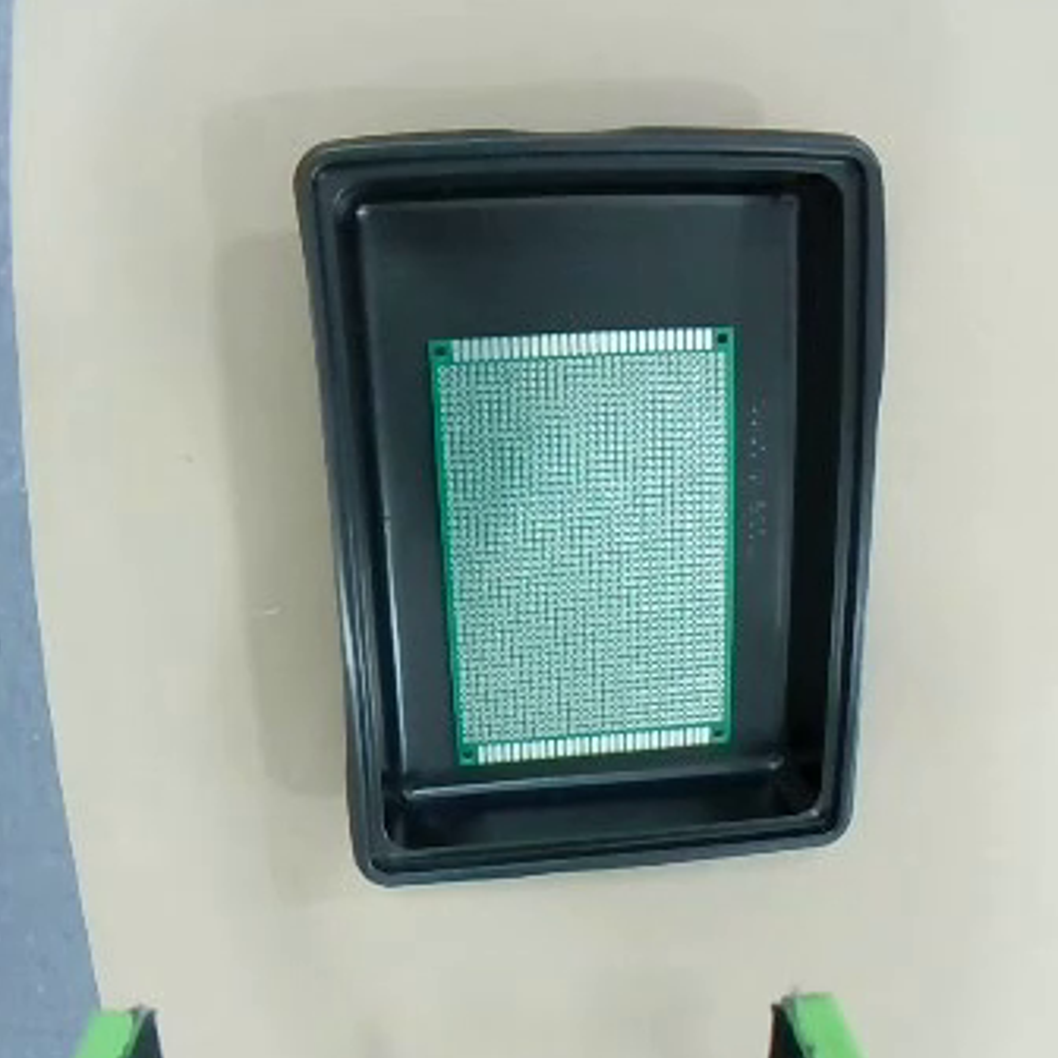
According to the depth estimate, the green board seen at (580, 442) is 11.4 inches from the camera.
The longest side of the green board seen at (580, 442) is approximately 4.6 inches.
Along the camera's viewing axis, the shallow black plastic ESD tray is 10.5 inches out.
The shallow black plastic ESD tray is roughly 5.3 inches across.
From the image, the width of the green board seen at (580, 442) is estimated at 3.1 inches.
